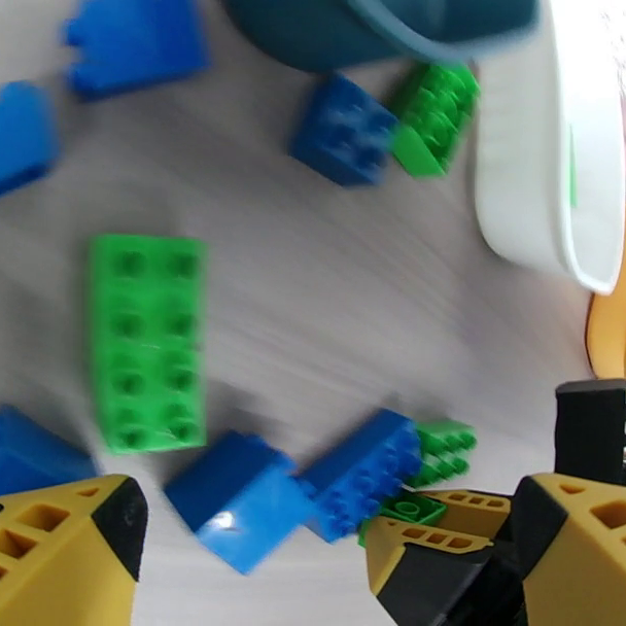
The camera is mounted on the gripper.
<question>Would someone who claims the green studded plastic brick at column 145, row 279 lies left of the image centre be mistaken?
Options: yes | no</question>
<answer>no</answer>
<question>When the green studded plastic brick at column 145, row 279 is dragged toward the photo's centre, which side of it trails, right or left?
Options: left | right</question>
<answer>left</answer>
